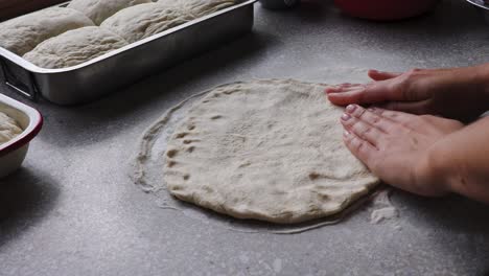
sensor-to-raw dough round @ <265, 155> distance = 100.6 cm.
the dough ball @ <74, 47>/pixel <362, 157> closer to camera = Pixel <362, 157>.
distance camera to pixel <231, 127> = 106.4 cm.
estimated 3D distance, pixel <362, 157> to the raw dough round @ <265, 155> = 13.1 cm.
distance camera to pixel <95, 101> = 114.8 cm.
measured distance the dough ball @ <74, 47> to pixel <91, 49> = 2.5 cm.
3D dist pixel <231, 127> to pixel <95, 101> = 23.5 cm.
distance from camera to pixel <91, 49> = 113.5 cm.
